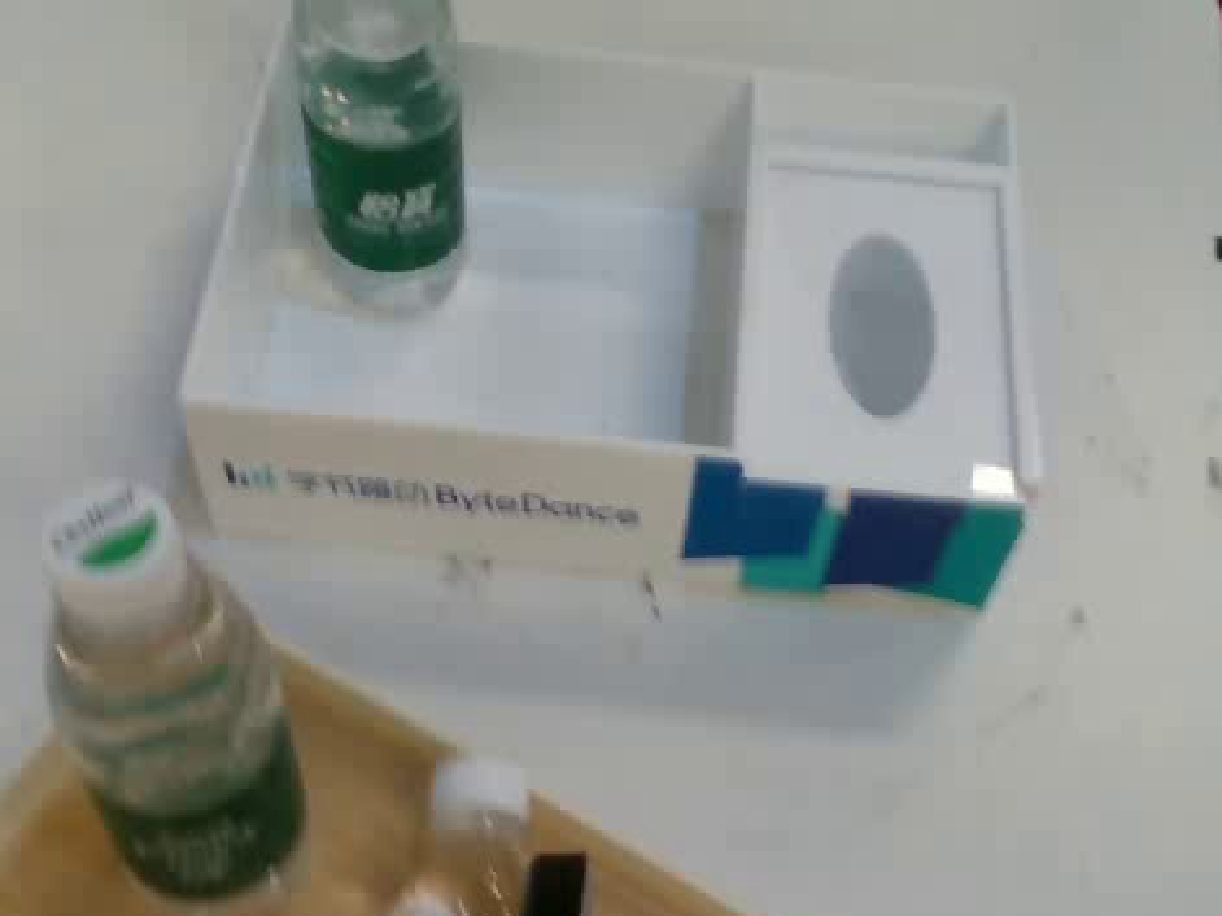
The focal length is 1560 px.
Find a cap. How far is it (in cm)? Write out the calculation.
Pixel: (115, 556)
Endpoints: (90, 489), (141, 628)
Size in pixels = sqrt((141 - 90)**2 + (628 - 489)**2) = 148 px
Actual size ~ 3.6 cm
Distance = focal length * actual size / size in pixels = 1560 * 3.6 / 148 = 37.9 cm
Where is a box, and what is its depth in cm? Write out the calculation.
Pixel: (727, 356)
Endpoints: (211, 275), (1024, 356)
Size in pixels = sqrt((1024 - 211)**2 + (356 - 275)**2) = 817 px
Actual size ~ 29.5 cm
Distance = focal length * actual size / size in pixels = 1560 * 29.5 / 817 = 56.3 cm
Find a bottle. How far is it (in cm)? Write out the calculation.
Pixel: (167, 707)
Endpoints: (73, 754), (270, 656)
Size in pixels = sqrt((270 - 73)**2 + (754 - 656)**2) = 220 px
Actual size ~ 5.7 cm
Distance = focal length * actual size / size in pixels = 1560 * 5.7 / 220 = 40.4 cm
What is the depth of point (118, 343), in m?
0.647
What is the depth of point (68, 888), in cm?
52.5
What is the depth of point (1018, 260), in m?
0.596
